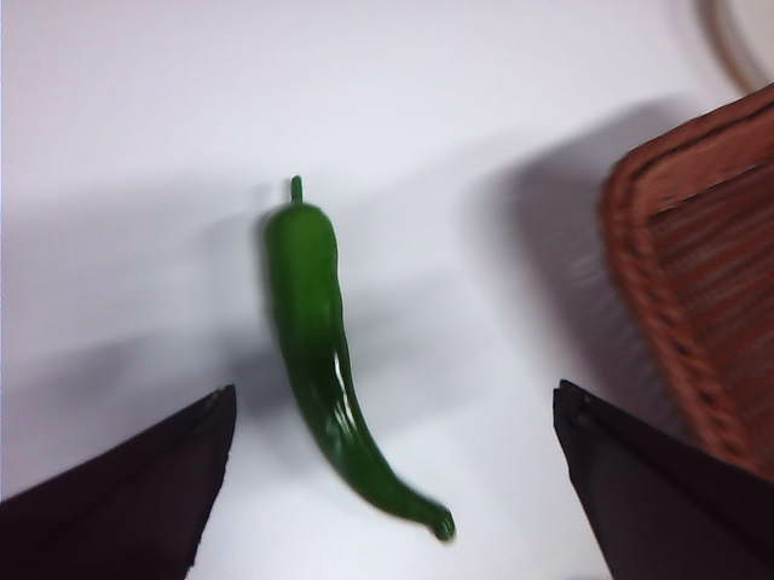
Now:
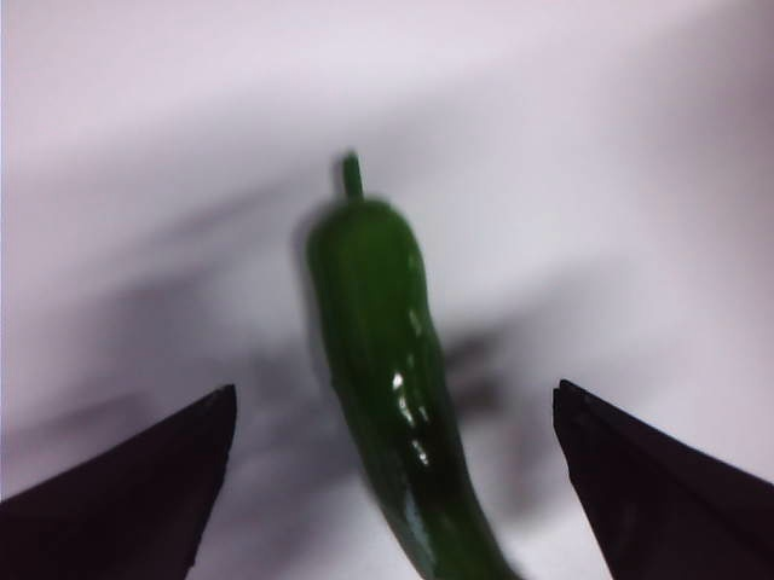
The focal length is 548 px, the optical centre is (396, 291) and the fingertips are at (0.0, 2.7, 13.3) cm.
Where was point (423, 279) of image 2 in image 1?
[336, 255]
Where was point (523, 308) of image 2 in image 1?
[398, 295]
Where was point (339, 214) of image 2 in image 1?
[287, 208]
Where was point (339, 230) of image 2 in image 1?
[290, 221]
